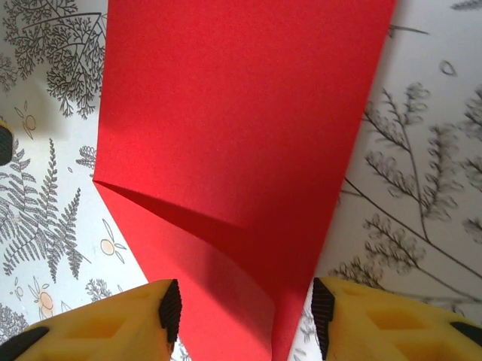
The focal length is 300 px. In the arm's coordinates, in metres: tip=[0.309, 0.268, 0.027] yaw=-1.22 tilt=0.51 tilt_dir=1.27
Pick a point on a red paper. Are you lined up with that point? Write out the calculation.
Red paper: pixel (233, 99)
Where the gripper would land: (261, 274)
Offset right in the image ≈ -0.009 m
Offset up in the image ≈ 0.062 m
Image right, in the arm's axes = (cos(yaw), sin(yaw)) = (cos(-1.22), sin(-1.22)) = (0.344, -0.939)
Image up, in the arm's axes = (-sin(yaw), cos(yaw)) = (0.939, 0.344)
Move = offset right * image right + offset up * image up = -0.009 * (0.344, -0.939) + 0.062 * (0.939, 0.344) = (0.055, 0.030) m
Target = tip + move = (0.309, 0.268) + (0.055, 0.030) = (0.364, 0.298) m
Distance to move = sqrt(0.055^2 + 0.030^2) = 0.063 m
Lined up (within 0.02 m)? 0.063 >= 0.02, so no
